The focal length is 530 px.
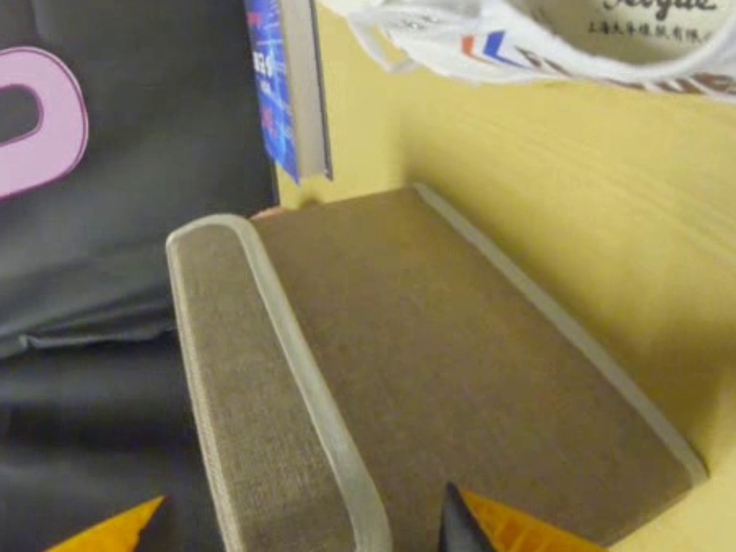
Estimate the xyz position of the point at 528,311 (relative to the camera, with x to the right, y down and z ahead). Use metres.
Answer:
(0.078, 0.019, 0.251)

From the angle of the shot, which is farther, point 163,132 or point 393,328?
point 163,132

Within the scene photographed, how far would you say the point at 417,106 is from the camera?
34.9 cm

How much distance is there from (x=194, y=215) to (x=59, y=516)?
2.097ft

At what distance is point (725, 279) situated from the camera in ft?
0.53

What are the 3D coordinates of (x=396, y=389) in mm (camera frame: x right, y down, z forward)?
(12, 51, 203)

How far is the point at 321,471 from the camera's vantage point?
16.5cm

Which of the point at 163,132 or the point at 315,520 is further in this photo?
the point at 163,132

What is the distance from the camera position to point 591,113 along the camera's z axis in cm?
20.7

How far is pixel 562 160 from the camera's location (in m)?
0.23

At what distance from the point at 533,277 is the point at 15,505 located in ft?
2.72

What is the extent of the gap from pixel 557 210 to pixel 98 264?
883 millimetres

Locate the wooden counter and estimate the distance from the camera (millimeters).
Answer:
(718, 235), 162 millimeters

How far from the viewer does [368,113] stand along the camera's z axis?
424 millimetres

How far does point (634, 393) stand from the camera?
0.21 meters

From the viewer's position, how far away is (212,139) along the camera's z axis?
0.87m

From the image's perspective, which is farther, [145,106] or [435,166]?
[145,106]

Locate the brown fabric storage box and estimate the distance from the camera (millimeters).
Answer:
(429, 381), 208 millimeters

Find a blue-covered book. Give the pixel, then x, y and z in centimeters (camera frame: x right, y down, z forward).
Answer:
(280,64), at (-8.1, -24.4, 49.1)

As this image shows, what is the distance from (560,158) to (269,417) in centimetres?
18.3
